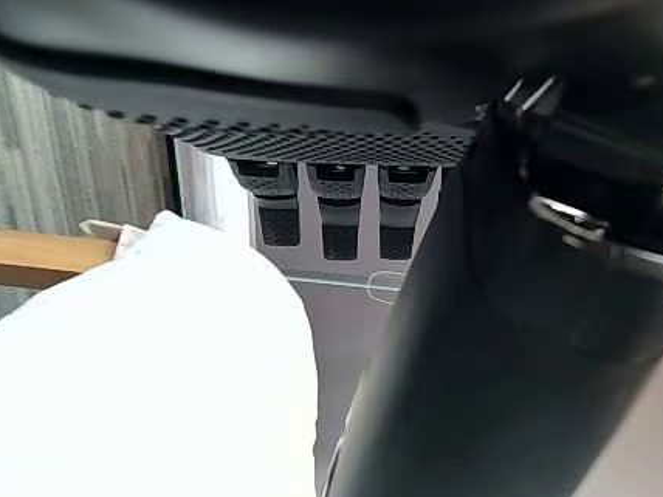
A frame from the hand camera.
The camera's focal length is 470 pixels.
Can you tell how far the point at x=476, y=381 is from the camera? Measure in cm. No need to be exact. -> 7 cm.
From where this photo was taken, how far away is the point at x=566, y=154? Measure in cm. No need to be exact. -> 6 cm.
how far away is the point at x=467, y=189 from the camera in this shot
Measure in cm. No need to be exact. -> 6 cm.
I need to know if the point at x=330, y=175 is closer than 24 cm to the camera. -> Yes.
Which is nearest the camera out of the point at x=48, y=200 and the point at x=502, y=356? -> The point at x=502, y=356.
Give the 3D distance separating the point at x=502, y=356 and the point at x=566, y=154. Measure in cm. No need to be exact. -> 3 cm.
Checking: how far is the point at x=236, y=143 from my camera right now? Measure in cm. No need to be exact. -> 9 cm.
